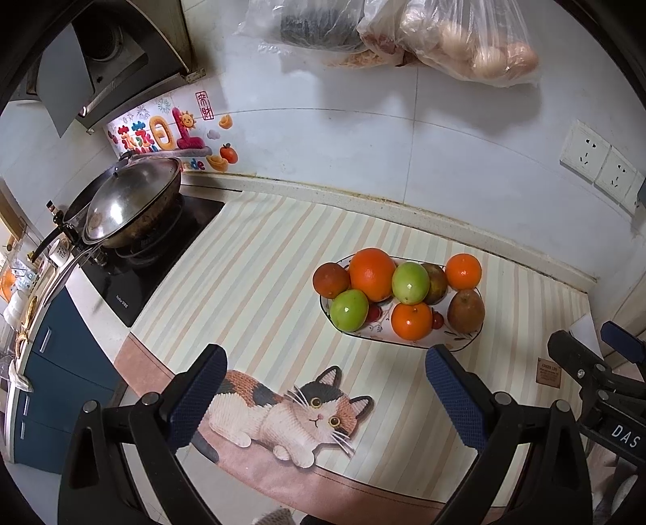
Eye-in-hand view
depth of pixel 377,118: 0.36 metres
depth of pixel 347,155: 0.45 metres
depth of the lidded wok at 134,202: 0.41 metres
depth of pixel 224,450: 0.29 metres
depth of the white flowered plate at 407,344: 0.34 metres
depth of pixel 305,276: 0.46 metres
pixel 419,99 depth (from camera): 0.30 metres
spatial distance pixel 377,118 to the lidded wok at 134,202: 0.52 metres
